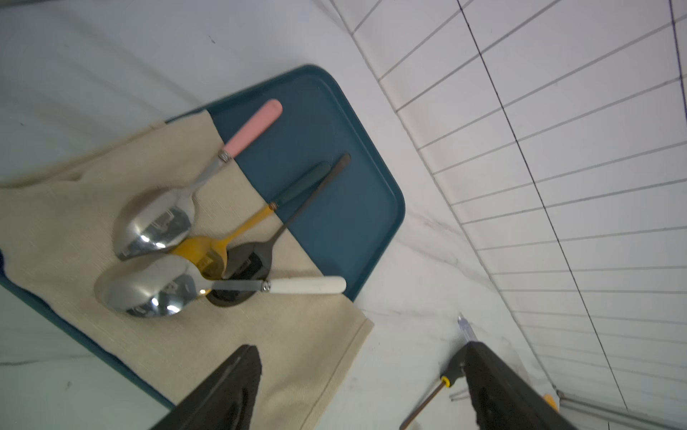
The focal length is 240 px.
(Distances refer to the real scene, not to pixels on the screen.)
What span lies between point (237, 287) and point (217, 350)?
47mm

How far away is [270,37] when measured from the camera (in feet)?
0.938

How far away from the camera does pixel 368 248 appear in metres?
0.334

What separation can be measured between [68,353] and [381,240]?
0.987ft

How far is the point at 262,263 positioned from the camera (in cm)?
22.7

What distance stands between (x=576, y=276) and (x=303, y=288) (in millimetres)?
529

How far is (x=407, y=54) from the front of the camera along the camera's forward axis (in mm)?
401

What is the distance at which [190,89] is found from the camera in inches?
8.71

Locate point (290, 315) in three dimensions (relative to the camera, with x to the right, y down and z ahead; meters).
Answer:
(-0.063, 0.095, 0.244)

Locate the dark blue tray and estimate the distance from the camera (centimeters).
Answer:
(364,209), 34.4 centimeters

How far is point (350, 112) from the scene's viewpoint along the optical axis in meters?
0.352

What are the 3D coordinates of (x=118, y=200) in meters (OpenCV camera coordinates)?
(-0.165, -0.010, 0.169)

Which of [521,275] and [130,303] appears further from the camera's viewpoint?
[521,275]

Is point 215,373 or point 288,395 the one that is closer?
point 215,373

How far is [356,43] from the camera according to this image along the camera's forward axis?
0.421 metres

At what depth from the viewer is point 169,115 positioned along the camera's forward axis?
0.207 m

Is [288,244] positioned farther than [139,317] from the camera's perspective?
Yes

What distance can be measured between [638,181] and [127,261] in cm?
59.6

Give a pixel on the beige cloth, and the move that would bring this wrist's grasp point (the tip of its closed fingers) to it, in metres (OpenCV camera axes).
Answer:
[92, 192], offset (-0.174, -0.064, 0.065)
